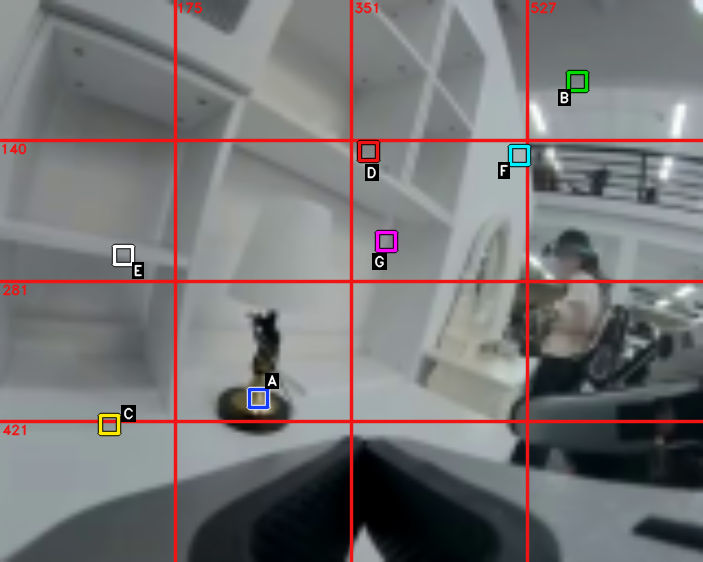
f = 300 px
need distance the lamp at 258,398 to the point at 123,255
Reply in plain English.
As the crow flies, the lamp at 258,398 to the point at 123,255 is 30.8 cm.
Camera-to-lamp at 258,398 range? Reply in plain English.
Judging by eye, the lamp at 258,398 is 48.9 cm from the camera.
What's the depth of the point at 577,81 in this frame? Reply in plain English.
In this image, the depth of the point at 577,81 is roughly 314.1 cm.
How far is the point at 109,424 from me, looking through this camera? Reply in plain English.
The camera depth at the point at 109,424 is 33.7 cm.
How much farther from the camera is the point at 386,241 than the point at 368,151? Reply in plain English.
The extra depth of the point at 386,241 over the point at 368,151 is 27.9 cm.
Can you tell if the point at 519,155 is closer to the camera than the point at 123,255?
no
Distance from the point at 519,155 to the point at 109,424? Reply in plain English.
Measured in 3D, the distance from the point at 109,424 to the point at 519,155 is 249.8 cm.
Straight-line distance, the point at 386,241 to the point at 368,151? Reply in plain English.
The Euclidean distance from the point at 386,241 to the point at 368,151 measures 35.1 cm.
